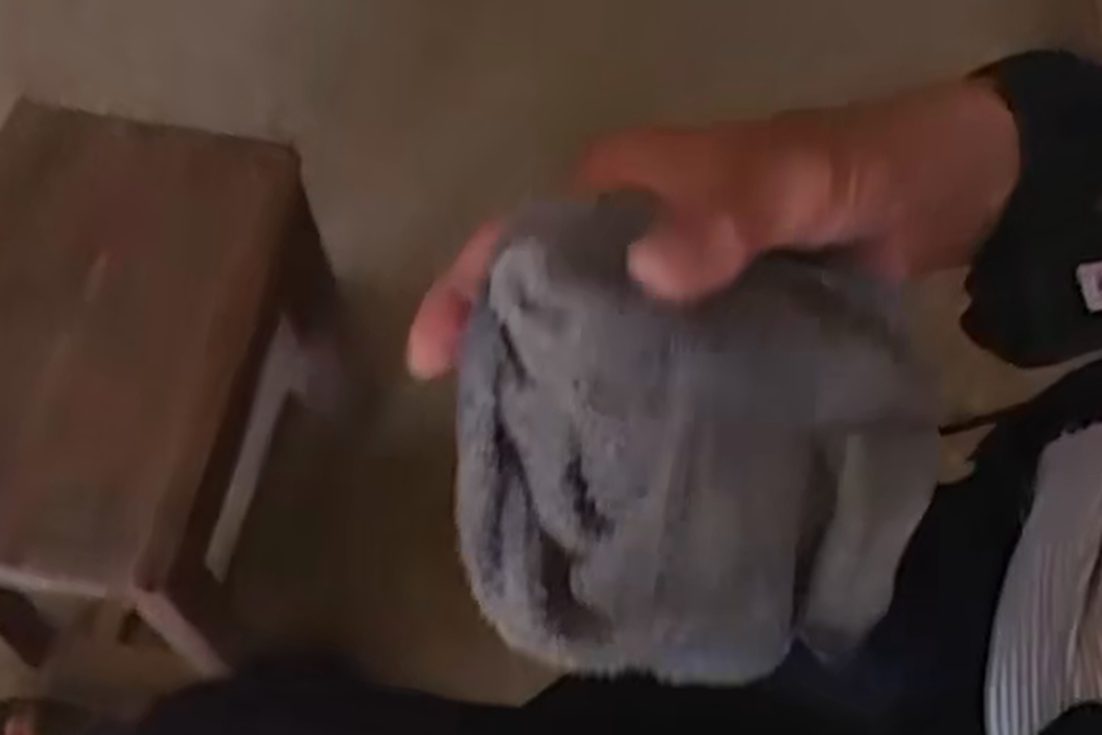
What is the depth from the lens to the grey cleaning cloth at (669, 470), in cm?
35.7
